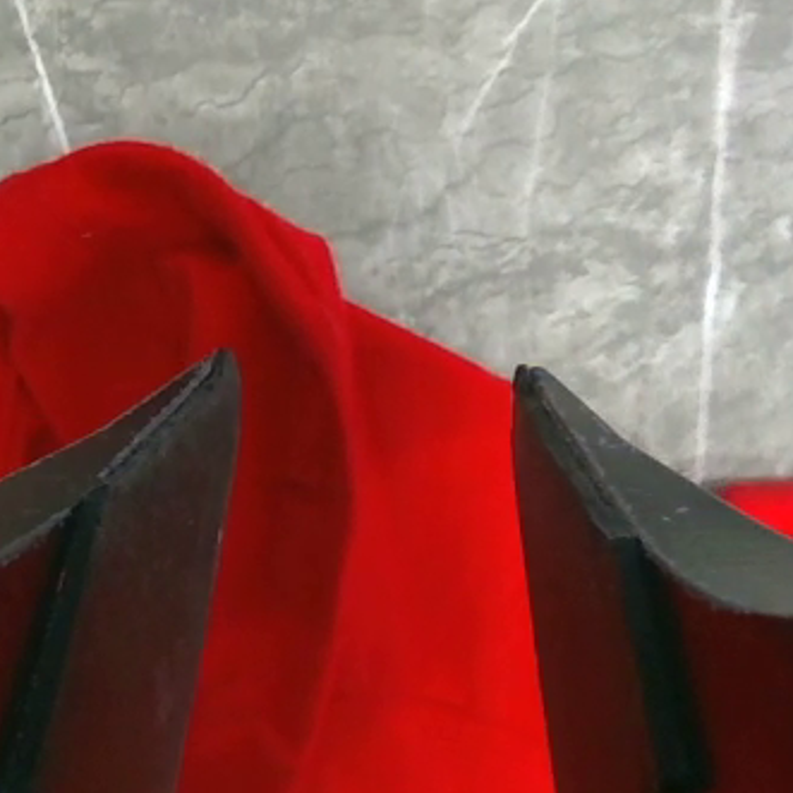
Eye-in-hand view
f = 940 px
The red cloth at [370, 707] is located 9.1 cm from the end effector's fingertips.
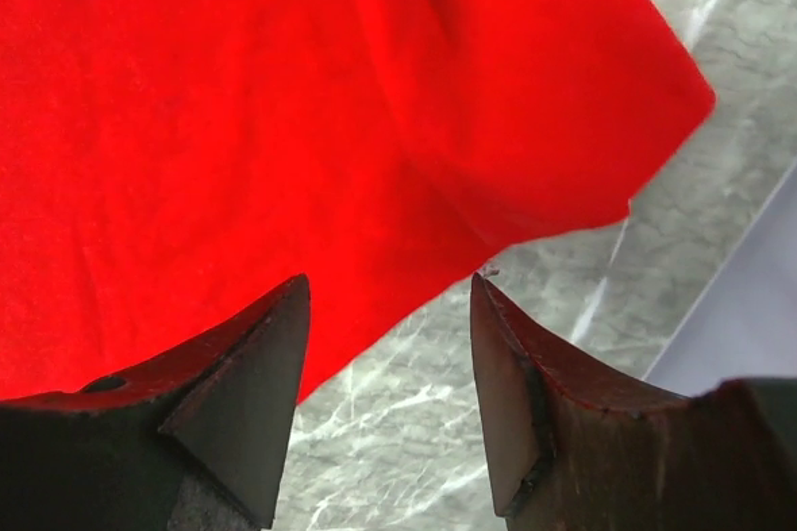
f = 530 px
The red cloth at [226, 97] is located 8.0 cm from the end effector's fingertips.
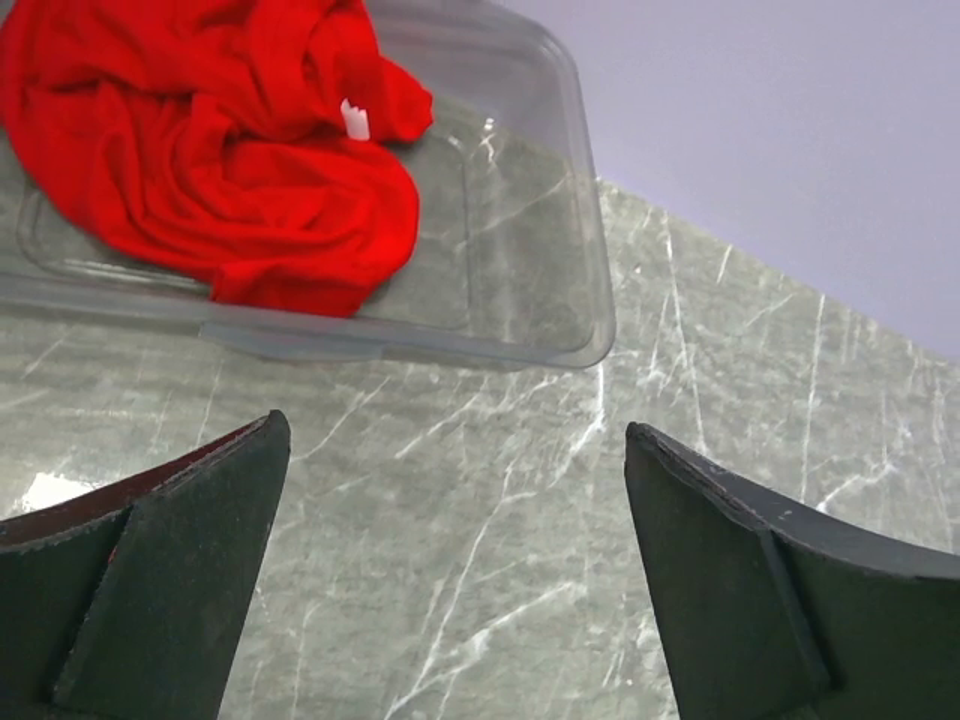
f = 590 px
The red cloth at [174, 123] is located 32.9 cm from the end effector's fingertips.
